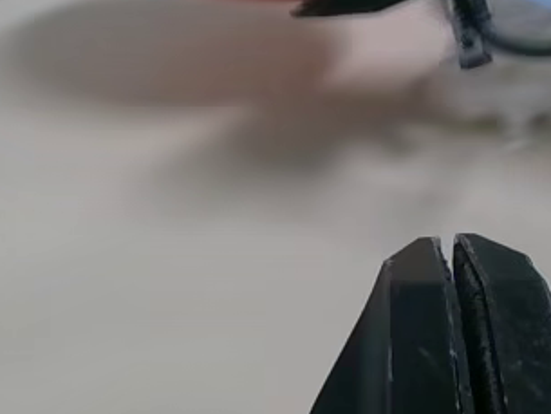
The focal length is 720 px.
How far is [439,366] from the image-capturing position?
6.6 cm

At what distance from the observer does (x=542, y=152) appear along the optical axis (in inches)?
11.78

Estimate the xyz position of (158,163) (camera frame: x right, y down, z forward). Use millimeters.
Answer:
(-50, -19, 320)

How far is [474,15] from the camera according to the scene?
237mm

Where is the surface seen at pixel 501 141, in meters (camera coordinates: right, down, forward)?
(0.101, -0.029, 0.309)

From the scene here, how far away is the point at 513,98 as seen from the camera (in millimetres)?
338

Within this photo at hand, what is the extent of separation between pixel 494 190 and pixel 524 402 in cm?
23.2

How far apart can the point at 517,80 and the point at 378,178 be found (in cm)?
11.1

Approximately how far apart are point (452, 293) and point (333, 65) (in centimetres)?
32.0

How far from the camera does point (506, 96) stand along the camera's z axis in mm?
340

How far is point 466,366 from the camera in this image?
67mm

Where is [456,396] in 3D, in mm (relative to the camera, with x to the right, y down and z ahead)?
(16, 17, 63)

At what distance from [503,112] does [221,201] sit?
14.1cm

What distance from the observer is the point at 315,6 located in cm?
29.6

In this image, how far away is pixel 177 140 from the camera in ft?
1.101

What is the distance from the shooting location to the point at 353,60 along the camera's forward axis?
0.388 m
